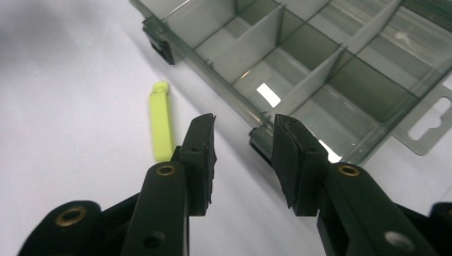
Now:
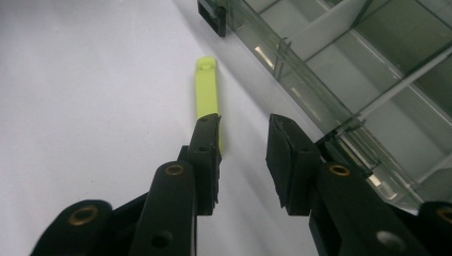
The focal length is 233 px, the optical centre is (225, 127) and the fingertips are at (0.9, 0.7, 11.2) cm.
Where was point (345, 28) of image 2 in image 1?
[270, 45]
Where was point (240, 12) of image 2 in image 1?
[178, 44]
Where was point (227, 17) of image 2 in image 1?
[172, 49]
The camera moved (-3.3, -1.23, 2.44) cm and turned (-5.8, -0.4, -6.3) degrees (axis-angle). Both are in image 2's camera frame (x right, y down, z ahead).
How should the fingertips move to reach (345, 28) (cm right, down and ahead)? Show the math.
Match in image 1: (270, 45)
Lens distortion: small
Corrected for the turn = (270, 45) rotated by (5.8, 0.4, 6.3) degrees = (284, 23)
Disparity in x = 284 − 345 = -61 px
Pixels from centre = 284 − 225 = 59 px
Depth = (focal length × move right − pixels from centre × move ahead) ÷ disparity = (233 × (-3.3) − 59 × 2.44) ÷ (-61) = (-768.9 − 143.96) ÷ (-61) = -912.86 ÷ (-61) = 15.0 cm
Right of the camera = (x − centre x) × depth ÷ focal length = (345 − 225) × 15.0 ÷ 233 = 7.7 cm
Down from the camera = (y − centre y) × depth ÷ focal length = (28 − 127) × 15.0 ÷ 233 = -6.4 cm
Offset = (right, down, depth) − fingertips = (7.7, -6.4, 15.0) − (0.9, 0.7, 11.2) = (6.8, -7.1, 3.8) cm
If I closed now, would that point be between the fingertips? no
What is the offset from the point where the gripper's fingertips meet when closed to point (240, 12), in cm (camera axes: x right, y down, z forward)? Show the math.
Match in image 1: (178, 44)
Lens distortion: small
Corrected for the turn = (178, 44) rotated by (5.8, 0.4, 6.3) degrees = (189, 12)
Disparity in x = 189 − 240 = -51 px
Pixels from centre = 189 − 225 = -36 px
Depth = (focal length × move right − pixels from centre × move ahead) ÷ disparity = (233 × (-3.3) − (-36) × 2.44) ÷ (-51) = (-768.9 − (-87.84)) ÷ (-51) = -681.06 ÷ (-51) = 13.4 cm
Right of the camera = (x − centre x) × depth ÷ focal length = (240 − 225) × 13.4 ÷ 233 = 0.9 cm
Down from the camera = (y − centre y) × depth ÷ focal length = (12 − 127) × 13.4 ÷ 233 = -6.6 cm
Offset = (right, down, depth) − fingertips = (0.9, -6.6, 13.4) − (0.9, 0.7, 11.2) = (0.0, -7.3, 2.2) cm
If I closed now, would that point be between the fingertips? no
